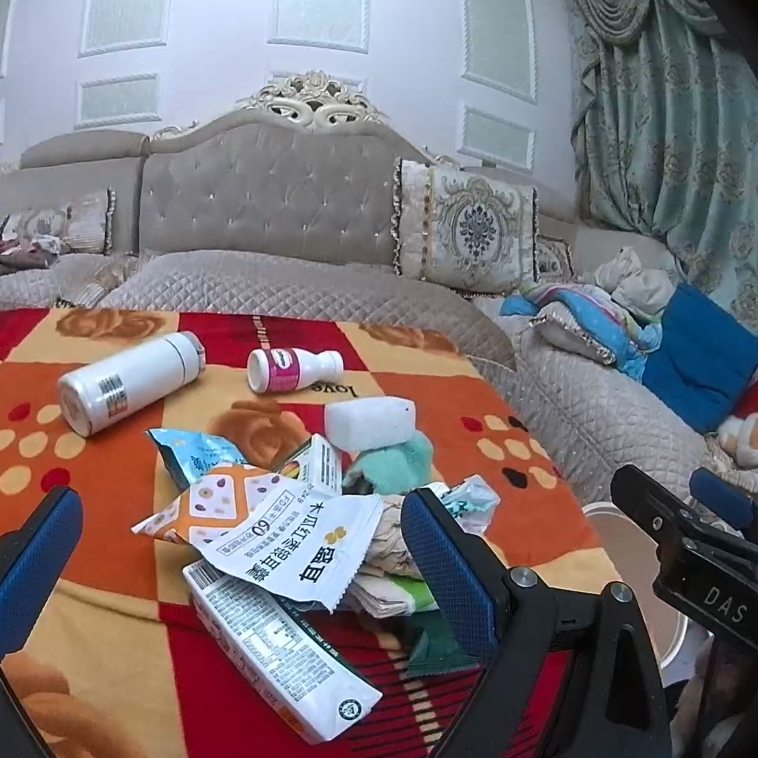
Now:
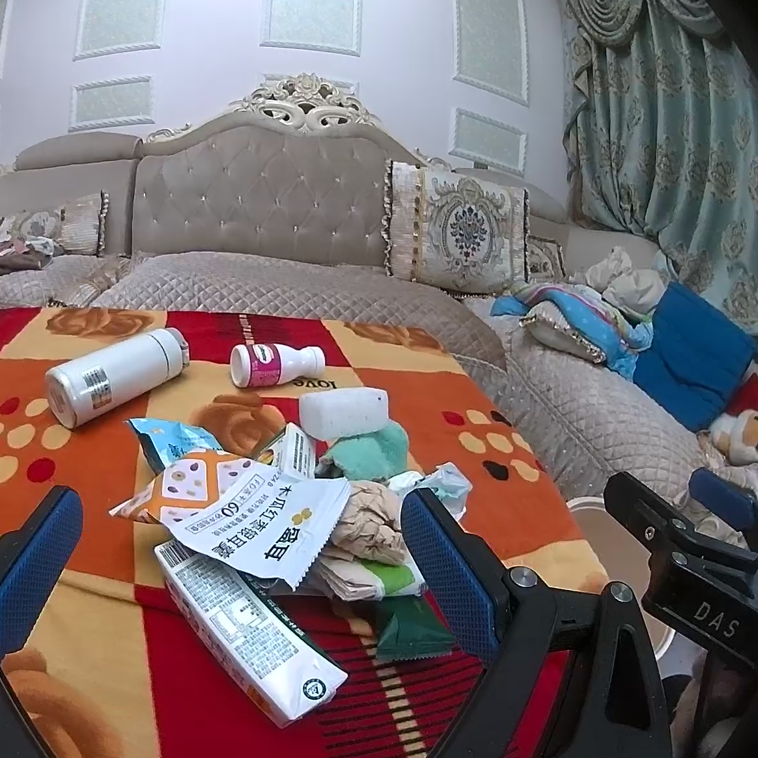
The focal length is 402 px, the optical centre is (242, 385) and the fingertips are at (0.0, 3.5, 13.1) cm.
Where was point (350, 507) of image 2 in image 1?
[383, 524]
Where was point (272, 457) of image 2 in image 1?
[298, 469]
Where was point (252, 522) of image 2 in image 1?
[284, 541]
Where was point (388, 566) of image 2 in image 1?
[418, 581]
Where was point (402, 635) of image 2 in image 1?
[433, 651]
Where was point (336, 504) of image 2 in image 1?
[370, 522]
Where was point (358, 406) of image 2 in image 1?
[387, 416]
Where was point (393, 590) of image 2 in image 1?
[422, 605]
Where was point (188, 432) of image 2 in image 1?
[209, 442]
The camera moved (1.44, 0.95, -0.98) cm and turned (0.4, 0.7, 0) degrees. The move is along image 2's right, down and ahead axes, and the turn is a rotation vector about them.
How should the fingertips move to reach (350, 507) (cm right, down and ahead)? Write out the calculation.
Same point in image 1: (383, 524)
Lens distortion: too large to triangulate
Estimated depth ≈ 21.6 cm
Right of the camera ≈ 6.2 cm
Down from the camera ≈ 7.0 cm
Offset = (right, down, depth) − fingertips = (6.2, 7.0, 21.6) − (0.0, 3.5, 13.1) = (6.2, 3.5, 8.5) cm
Would closing now pinch that exact spot? no
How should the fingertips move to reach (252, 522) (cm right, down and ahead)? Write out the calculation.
Same point in image 1: (284, 541)
Lens distortion: too large to triangulate
Estimated depth ≈ 21.0 cm
Right of the camera ≈ 0.6 cm
Down from the camera ≈ 7.5 cm
Offset = (right, down, depth) − fingertips = (0.6, 7.5, 21.0) − (0.0, 3.5, 13.1) = (0.6, 4.0, 7.9) cm
Would closing now pinch that exact spot? no
